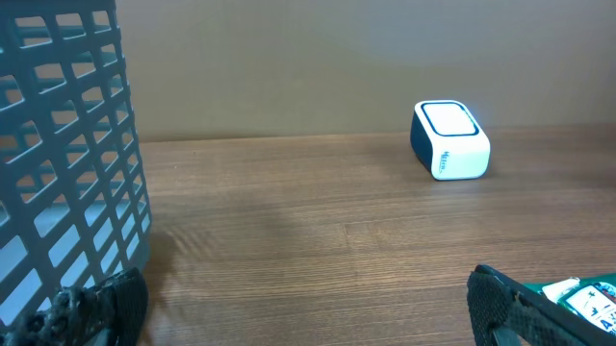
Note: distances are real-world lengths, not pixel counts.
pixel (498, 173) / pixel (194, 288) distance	461 mm
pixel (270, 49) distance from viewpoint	548 mm
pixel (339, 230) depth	376 mm
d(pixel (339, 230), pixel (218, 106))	362 mm
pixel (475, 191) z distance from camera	442 mm
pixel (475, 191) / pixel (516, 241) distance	103 mm
